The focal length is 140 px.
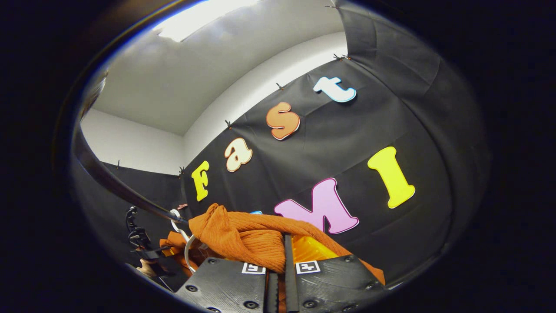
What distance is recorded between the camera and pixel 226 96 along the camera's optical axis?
6.000 ft

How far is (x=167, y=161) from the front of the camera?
159.5cm

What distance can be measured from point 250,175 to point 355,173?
57.6 cm

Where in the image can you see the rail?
(113,184)

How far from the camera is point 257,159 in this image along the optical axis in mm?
822

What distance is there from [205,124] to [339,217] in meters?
2.130

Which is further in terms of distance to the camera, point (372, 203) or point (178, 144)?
point (178, 144)

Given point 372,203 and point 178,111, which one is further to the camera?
point 178,111

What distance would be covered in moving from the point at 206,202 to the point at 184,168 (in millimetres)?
680

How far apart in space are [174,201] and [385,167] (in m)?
1.566

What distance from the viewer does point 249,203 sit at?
0.763 metres

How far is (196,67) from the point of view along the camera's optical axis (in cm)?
129.6

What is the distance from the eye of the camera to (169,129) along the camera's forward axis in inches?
75.83

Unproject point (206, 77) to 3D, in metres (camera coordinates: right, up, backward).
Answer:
(-1.100, 1.421, -1.560)

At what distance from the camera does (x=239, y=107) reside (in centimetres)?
157.8

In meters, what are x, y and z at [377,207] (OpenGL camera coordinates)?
(0.420, -0.230, -0.456)

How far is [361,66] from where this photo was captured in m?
0.656

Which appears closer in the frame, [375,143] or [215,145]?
[375,143]

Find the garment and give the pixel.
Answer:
(243, 237)
